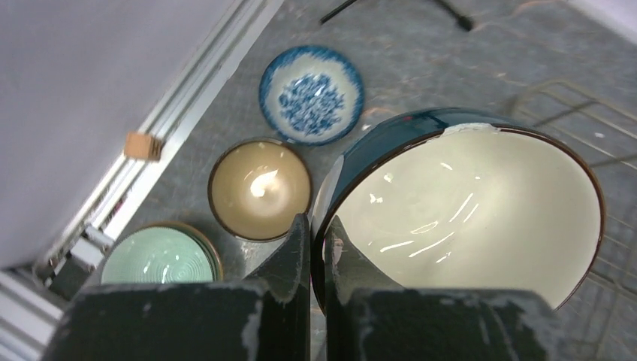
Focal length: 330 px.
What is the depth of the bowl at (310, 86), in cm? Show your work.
Actual span ~ 11.8 cm
Edge pixels: (259, 95), (363, 95)
Span in the image = 363 - 259 = 104 px
Distance from the camera = focal length * actual span / span in the image = 330 * 11.8 / 104 = 37.4 cm
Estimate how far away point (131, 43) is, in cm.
33.7
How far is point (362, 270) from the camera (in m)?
0.084
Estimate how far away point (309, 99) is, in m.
0.411
